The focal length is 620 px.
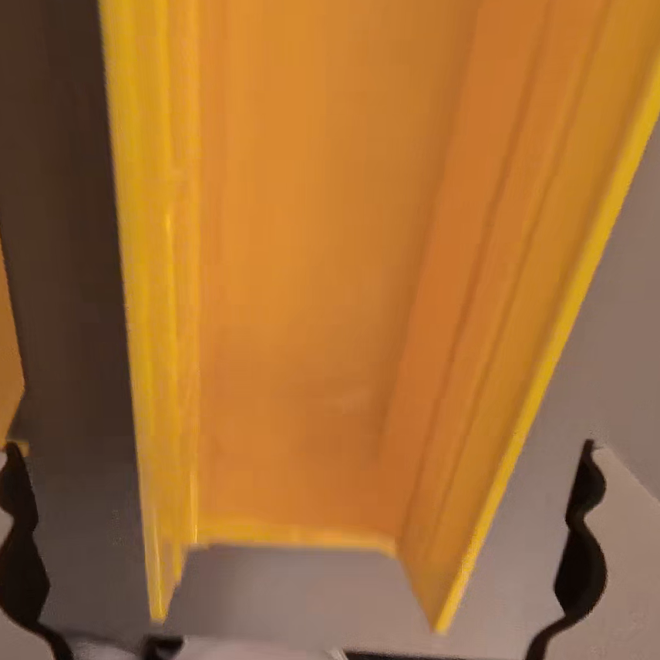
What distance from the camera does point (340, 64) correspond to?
272 mm

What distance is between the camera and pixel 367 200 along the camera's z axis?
0.290m

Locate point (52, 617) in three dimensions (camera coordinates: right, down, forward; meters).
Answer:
(-0.200, 0.207, 0.402)

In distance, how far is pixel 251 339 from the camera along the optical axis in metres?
0.306

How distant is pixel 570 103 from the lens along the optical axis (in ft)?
0.538

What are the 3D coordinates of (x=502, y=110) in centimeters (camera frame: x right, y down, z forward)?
(5.1, -6.1, 21.1)

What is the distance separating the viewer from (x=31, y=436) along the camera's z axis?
33.7 centimetres

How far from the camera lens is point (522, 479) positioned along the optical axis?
0.373 m

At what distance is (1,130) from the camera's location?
0.903 feet

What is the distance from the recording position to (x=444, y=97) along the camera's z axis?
0.905 feet

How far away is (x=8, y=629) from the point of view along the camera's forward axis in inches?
2.84
